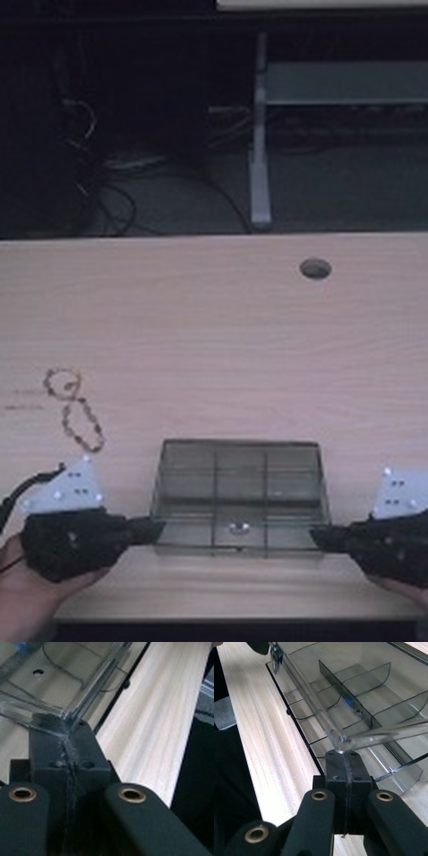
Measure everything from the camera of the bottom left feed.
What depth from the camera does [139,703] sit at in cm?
24.1

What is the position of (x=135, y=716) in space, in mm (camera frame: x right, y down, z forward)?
(18, -22, 232)

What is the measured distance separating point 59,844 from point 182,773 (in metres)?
0.262

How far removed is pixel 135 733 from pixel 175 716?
0.132ft

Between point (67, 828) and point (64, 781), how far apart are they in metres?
0.011

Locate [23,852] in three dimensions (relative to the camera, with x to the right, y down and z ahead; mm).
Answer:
(-14, 17, 55)

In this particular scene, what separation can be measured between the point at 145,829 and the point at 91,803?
0.018 m

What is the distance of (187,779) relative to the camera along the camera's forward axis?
0.328 meters

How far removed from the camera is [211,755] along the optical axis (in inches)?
13.81

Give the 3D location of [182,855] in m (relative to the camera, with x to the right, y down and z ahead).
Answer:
(0.012, 0.017, 0.060)

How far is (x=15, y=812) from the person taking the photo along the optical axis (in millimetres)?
63

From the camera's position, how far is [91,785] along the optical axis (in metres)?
0.079

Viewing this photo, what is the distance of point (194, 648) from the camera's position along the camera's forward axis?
311 mm

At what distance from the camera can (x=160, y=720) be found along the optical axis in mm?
240

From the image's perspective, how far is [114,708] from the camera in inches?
8.99

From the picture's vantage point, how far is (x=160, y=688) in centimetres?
26.1

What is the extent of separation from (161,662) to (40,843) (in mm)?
245
